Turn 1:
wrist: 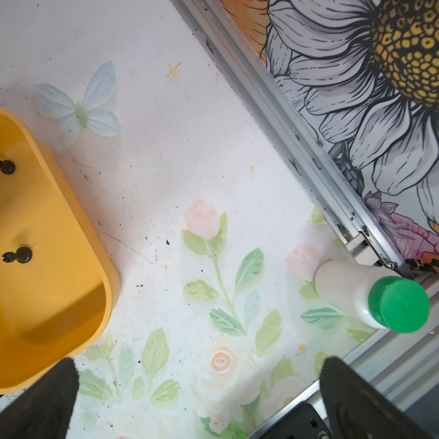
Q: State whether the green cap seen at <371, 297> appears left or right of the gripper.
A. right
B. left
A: A. right
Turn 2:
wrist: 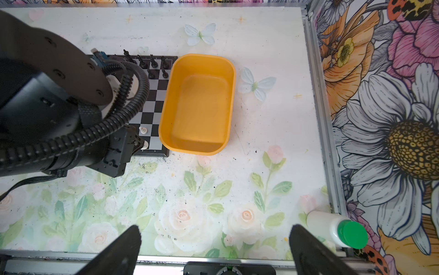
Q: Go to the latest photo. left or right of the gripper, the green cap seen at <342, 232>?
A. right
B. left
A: A. right
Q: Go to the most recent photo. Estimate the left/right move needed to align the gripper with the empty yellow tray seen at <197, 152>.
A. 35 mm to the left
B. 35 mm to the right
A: A. 35 mm to the left
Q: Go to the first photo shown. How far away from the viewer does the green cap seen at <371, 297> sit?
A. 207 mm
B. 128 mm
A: A. 207 mm
